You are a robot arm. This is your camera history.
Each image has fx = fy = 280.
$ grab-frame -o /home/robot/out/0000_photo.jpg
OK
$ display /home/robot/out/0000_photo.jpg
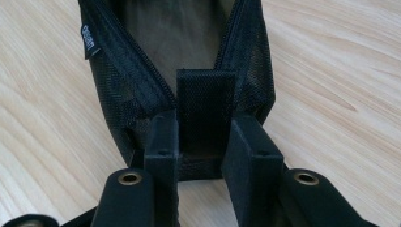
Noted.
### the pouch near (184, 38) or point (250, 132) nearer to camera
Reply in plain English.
When the pouch near (184, 38) and point (250, 132) are compared by distance to the camera, the closer is point (250, 132).

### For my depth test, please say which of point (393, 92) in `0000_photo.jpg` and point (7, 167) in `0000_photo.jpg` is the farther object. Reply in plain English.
When point (393, 92) in `0000_photo.jpg` and point (7, 167) in `0000_photo.jpg` are compared by camera distance, the farther is point (393, 92) in `0000_photo.jpg`.

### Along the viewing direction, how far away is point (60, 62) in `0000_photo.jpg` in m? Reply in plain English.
The picture puts point (60, 62) in `0000_photo.jpg` at a depth of 0.206 meters.

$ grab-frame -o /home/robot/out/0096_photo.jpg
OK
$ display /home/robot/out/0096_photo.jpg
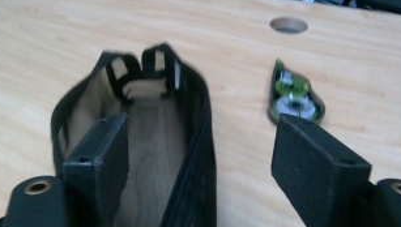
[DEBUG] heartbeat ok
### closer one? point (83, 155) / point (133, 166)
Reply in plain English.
Of point (83, 155) and point (133, 166), the lower depth value goes to point (83, 155).

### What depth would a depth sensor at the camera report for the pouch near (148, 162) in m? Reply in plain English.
In this image, the depth of the pouch near (148, 162) is roughly 0.234 meters.

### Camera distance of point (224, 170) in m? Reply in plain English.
From the look of it, point (224, 170) is 0.232 meters from the camera.

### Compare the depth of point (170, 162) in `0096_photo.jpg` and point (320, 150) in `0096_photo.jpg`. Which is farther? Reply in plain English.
Of point (170, 162) in `0096_photo.jpg` and point (320, 150) in `0096_photo.jpg`, the one with the larger depth is point (170, 162) in `0096_photo.jpg`.

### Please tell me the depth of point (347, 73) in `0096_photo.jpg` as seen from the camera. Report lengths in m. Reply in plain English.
The estimated depth of point (347, 73) in `0096_photo.jpg` from the camera is 0.326 meters.

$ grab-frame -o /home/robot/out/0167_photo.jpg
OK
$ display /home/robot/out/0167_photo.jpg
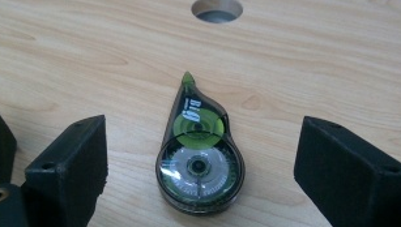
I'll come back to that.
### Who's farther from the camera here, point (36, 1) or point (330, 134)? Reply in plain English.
Measured from the camera, the farther of point (36, 1) and point (330, 134) is point (36, 1).

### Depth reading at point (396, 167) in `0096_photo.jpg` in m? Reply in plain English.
Point (396, 167) in `0096_photo.jpg` appears at a camera distance of 0.236 meters.

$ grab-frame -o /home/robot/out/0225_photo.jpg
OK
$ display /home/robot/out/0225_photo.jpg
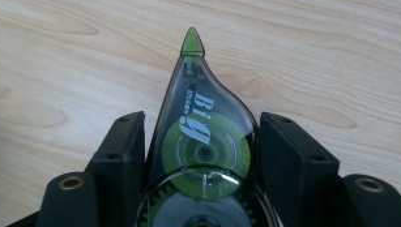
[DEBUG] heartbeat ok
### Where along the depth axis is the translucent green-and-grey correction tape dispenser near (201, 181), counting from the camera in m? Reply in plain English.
The depth of the translucent green-and-grey correction tape dispenser near (201, 181) is 0.079 meters.

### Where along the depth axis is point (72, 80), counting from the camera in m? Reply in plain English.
From the look of it, point (72, 80) is 0.164 meters from the camera.

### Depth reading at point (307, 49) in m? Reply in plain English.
The distance from the camera to point (307, 49) is 0.185 meters.

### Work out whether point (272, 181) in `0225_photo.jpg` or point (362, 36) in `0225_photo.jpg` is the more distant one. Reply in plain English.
Checking point (272, 181) in `0225_photo.jpg` against point (362, 36) in `0225_photo.jpg`, the farther from the camera turns out to be point (362, 36) in `0225_photo.jpg`.

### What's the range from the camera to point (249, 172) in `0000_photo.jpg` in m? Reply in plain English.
From the lens, point (249, 172) in `0000_photo.jpg` is about 0.076 meters away.

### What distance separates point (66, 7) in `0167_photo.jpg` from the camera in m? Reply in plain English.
From the look of it, point (66, 7) in `0167_photo.jpg` is 0.284 meters from the camera.

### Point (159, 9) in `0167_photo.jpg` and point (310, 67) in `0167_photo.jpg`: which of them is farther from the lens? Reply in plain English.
Between point (310, 67) in `0167_photo.jpg` and point (159, 9) in `0167_photo.jpg`, the one that lies farther from the camera is point (159, 9) in `0167_photo.jpg`.

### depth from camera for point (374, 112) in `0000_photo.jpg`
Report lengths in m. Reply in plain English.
From the lens, point (374, 112) in `0000_photo.jpg` is about 0.194 meters away.

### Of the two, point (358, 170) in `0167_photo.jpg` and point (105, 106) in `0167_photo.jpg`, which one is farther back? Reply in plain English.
Between point (358, 170) in `0167_photo.jpg` and point (105, 106) in `0167_photo.jpg`, the one lying at greater depth is point (105, 106) in `0167_photo.jpg`.

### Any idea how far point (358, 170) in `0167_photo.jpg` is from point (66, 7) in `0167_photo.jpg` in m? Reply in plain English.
The distance separating point (358, 170) in `0167_photo.jpg` and point (66, 7) in `0167_photo.jpg` is roughly 0.302 meters.

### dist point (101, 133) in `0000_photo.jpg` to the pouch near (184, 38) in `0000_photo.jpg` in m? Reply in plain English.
The vector from point (101, 133) in `0000_photo.jpg` to the pouch near (184, 38) in `0000_photo.jpg` has a length of 0.102 meters.

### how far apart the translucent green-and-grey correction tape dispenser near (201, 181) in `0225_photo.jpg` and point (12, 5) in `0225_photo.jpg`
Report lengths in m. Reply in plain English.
The 3D distance between the translucent green-and-grey correction tape dispenser near (201, 181) in `0225_photo.jpg` and point (12, 5) in `0225_photo.jpg` comes to 0.200 meters.

